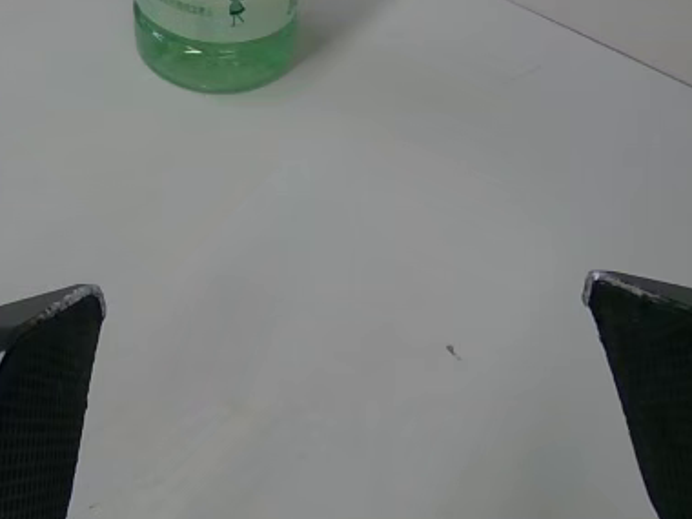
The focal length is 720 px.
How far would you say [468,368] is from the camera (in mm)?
205

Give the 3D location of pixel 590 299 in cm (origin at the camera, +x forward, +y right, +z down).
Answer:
(10.8, 3.6, 0.6)

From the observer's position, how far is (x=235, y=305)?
20.7 cm

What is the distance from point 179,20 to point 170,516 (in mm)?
160

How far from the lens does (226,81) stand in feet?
0.845

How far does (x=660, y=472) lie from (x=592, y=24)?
0.946 ft

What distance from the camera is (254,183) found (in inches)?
9.31

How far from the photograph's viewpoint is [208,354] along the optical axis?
0.195 metres

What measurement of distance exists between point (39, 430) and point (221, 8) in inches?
7.48

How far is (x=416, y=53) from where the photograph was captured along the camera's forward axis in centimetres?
29.5

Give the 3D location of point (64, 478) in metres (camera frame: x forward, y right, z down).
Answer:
(0.084, -0.034, 0.026)

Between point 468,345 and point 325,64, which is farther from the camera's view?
point 325,64

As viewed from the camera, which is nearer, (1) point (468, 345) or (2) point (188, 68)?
(1) point (468, 345)

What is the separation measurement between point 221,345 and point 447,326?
0.066 meters

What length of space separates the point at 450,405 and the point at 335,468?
0.037 meters

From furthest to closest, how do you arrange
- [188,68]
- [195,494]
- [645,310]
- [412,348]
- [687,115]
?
[687,115]
[188,68]
[412,348]
[195,494]
[645,310]

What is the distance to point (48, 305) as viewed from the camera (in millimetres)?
84

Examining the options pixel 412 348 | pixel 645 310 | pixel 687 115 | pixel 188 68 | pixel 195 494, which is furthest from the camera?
pixel 687 115

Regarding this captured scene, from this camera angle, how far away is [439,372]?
8.04 inches

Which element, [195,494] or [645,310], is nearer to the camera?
[645,310]

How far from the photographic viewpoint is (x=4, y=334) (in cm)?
6.9

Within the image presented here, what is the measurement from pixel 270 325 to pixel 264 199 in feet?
0.157

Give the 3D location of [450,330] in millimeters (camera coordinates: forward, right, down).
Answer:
(213, 30, 21)
